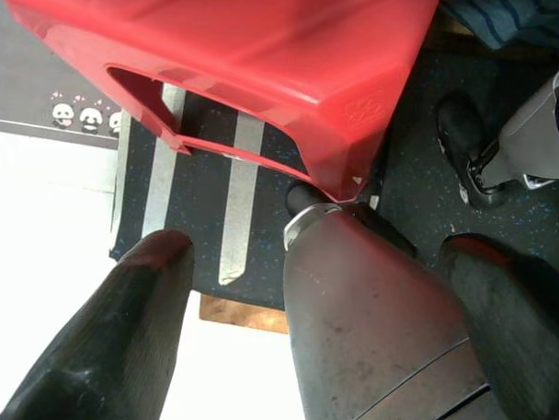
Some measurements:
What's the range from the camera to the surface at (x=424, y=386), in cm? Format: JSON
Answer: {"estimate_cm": 9.5}
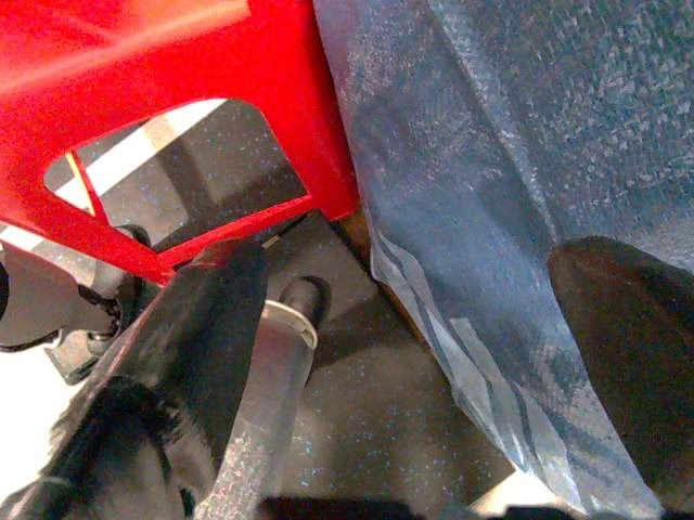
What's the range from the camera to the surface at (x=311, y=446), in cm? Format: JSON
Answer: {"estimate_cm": 62.1}
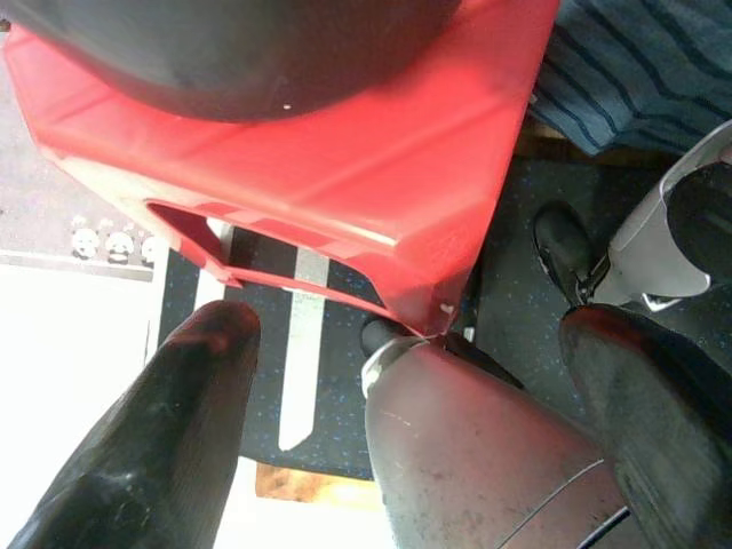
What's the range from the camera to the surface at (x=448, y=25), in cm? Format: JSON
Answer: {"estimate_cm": 21.3}
